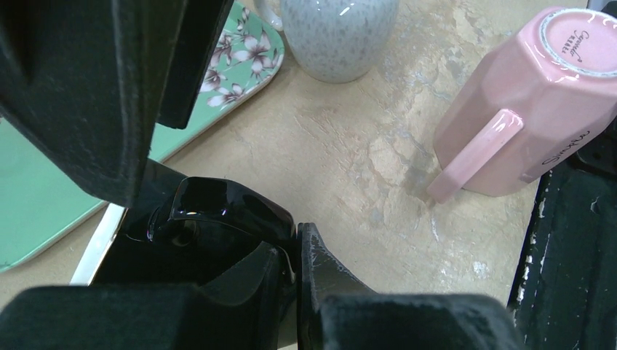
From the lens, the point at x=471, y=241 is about 22.7 centimetres away.
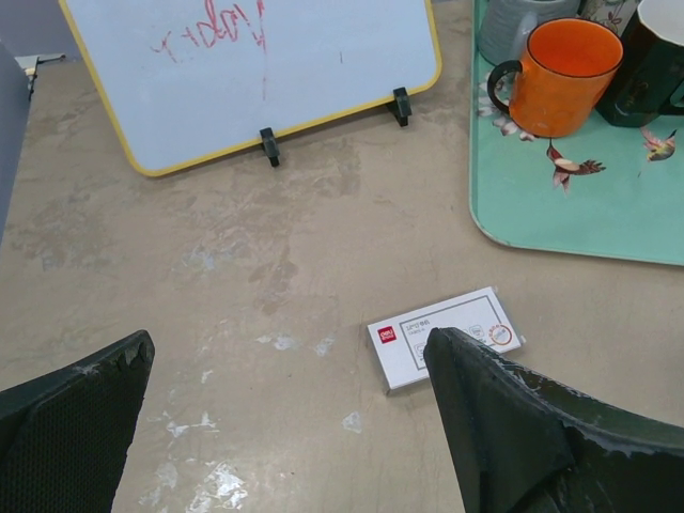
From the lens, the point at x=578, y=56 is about 48.3 centimetres away.
